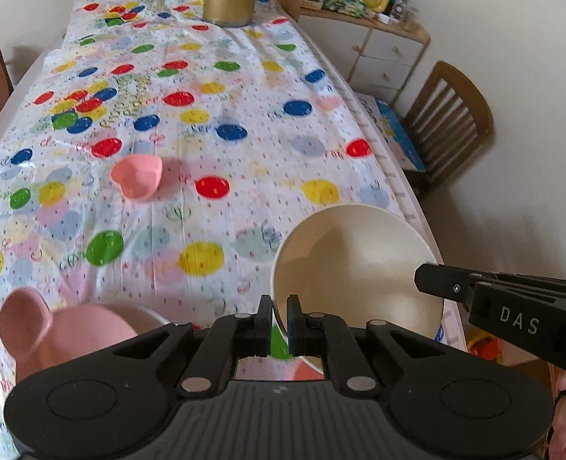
Operator: Locate a bowl and estimate the distance from the camera (cm).
Robot: column 357, row 262, 19.4 cm
